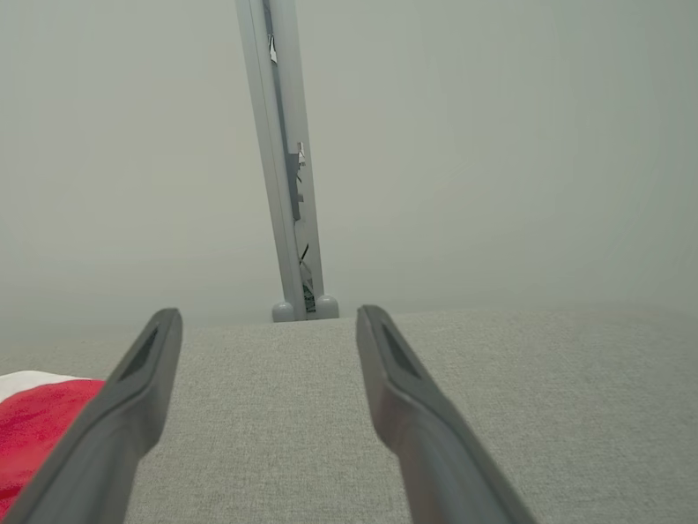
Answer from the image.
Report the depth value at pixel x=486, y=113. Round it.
66 cm
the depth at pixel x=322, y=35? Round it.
61 cm
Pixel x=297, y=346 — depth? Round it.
41 cm
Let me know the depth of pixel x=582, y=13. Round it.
62 cm
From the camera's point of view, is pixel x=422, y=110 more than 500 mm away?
Yes
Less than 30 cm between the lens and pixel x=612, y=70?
No
